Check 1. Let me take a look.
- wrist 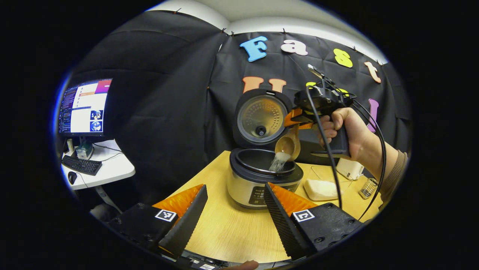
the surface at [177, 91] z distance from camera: 694 millimetres
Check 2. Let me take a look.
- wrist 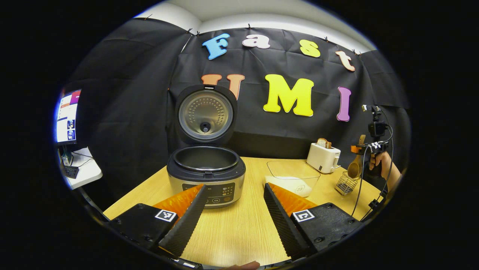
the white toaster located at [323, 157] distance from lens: 522 millimetres
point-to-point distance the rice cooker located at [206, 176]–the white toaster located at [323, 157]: 610 millimetres
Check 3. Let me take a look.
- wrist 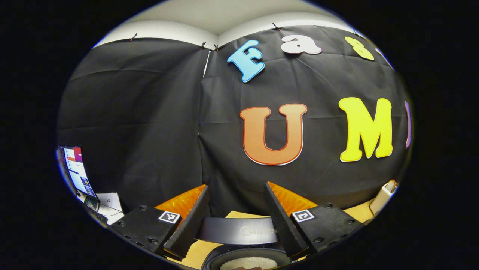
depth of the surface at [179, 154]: 599 millimetres
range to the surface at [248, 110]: 563 millimetres
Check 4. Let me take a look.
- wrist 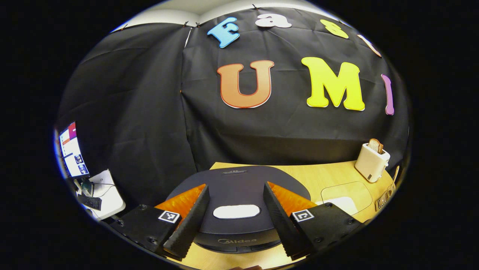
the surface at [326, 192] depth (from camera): 316 millimetres
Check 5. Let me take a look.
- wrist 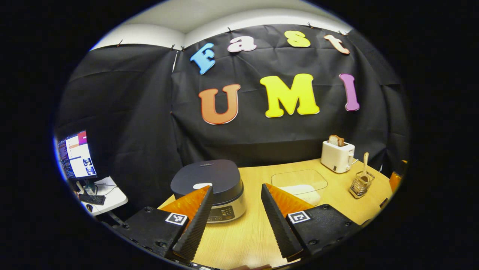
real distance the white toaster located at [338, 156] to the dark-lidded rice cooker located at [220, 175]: 554 millimetres
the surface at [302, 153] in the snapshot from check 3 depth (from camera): 420 millimetres
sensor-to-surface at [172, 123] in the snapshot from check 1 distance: 723 millimetres
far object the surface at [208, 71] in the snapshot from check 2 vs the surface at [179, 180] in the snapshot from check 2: the surface at [208, 71] in the snapshot from check 2
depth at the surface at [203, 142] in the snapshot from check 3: 646 millimetres
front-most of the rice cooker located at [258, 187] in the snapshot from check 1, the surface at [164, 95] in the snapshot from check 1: the rice cooker located at [258, 187] in the snapshot from check 1
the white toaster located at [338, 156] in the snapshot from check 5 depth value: 427 millimetres
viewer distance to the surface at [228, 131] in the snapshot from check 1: 869 millimetres
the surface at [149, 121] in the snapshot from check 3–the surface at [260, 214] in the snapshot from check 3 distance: 837 millimetres
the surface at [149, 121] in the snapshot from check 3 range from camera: 510 millimetres
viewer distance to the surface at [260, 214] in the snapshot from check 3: 508 millimetres
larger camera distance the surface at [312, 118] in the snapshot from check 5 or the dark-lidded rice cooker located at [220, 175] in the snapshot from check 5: the surface at [312, 118] in the snapshot from check 5
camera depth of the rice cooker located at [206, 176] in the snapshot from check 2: 222 millimetres
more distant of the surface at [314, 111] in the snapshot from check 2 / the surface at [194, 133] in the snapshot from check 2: the surface at [314, 111] in the snapshot from check 2
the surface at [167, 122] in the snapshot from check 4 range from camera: 635 millimetres
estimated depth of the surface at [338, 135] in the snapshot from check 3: 338 millimetres
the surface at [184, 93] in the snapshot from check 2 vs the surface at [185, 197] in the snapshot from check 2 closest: the surface at [185, 197] in the snapshot from check 2
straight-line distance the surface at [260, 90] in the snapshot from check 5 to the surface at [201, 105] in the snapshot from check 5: 421 millimetres
